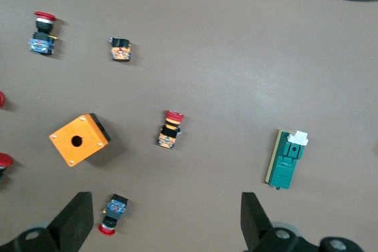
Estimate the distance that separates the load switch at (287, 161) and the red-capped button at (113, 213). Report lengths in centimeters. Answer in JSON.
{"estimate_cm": 38.3}

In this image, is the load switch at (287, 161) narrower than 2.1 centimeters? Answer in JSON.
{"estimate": false}

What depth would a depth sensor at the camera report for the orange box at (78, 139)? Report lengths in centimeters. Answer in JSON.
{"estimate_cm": 50.3}

